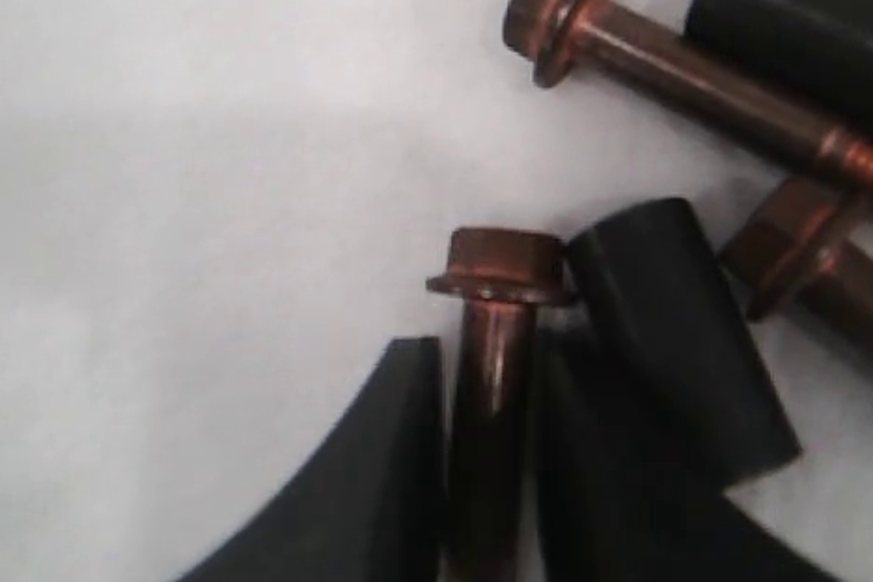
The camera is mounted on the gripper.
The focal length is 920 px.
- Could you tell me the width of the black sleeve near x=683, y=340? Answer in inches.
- 0.6 in
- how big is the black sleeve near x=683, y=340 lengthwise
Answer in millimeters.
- 31 mm
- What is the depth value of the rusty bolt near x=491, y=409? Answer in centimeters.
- 10.8 cm
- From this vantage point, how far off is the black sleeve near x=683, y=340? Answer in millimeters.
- 101 mm
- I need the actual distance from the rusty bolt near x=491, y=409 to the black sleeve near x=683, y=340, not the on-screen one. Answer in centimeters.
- 2.4 cm
